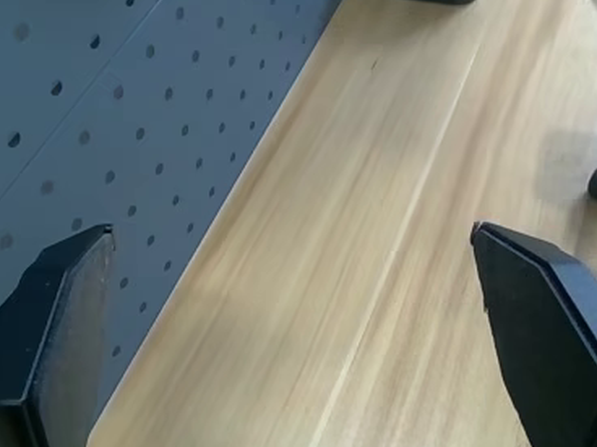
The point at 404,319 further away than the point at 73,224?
yes
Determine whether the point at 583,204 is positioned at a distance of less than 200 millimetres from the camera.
no
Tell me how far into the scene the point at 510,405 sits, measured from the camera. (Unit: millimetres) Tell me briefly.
Somewhere near 278 millimetres.
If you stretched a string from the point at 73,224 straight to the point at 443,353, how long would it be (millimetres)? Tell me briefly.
Estimated: 174 millimetres.
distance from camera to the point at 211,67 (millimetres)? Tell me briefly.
The point at 211,67 sits about 305 millimetres away.
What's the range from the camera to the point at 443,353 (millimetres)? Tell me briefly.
Close to 296 millimetres.
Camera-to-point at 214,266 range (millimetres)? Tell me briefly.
337 millimetres.
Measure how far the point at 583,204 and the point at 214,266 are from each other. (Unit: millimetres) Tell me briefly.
I get 196 millimetres.
